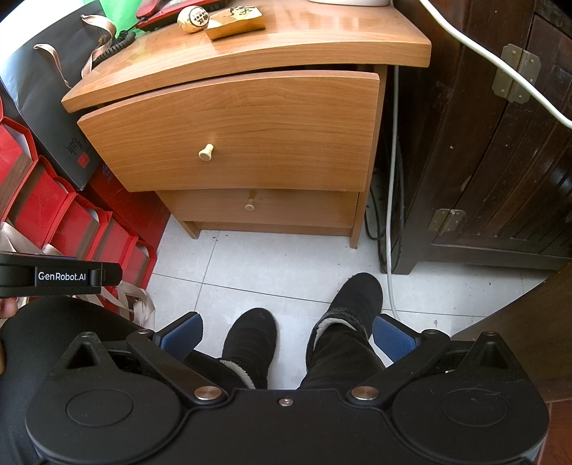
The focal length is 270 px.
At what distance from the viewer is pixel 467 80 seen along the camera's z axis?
0.161 meters

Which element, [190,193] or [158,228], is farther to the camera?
[158,228]

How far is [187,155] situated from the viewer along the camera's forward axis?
0.965 ft

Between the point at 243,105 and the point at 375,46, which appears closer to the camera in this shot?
the point at 375,46

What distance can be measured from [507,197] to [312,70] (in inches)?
11.82

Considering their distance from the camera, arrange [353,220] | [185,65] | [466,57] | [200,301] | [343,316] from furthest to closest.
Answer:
1. [200,301]
2. [353,220]
3. [343,316]
4. [185,65]
5. [466,57]

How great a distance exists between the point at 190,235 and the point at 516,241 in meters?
0.700

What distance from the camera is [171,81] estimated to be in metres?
0.205

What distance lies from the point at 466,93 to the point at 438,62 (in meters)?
0.043

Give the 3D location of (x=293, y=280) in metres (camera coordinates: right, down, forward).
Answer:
(0.007, 0.061, 0.562)

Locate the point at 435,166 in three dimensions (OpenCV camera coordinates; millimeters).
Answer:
(168, -97, 267)

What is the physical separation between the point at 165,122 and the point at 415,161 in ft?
0.990

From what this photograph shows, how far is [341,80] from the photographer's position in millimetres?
188

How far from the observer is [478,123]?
196 millimetres

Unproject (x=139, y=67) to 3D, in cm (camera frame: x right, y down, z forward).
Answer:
(-16.0, -19.5, 20.1)

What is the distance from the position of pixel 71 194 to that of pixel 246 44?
389mm

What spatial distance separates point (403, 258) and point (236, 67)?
1.347 feet

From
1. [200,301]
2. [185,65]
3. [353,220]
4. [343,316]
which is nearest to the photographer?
[185,65]

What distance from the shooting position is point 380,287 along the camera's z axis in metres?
0.502

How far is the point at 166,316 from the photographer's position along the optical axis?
0.560 metres

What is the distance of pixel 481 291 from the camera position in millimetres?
490

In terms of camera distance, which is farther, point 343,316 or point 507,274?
point 507,274

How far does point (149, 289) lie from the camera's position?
0.595m
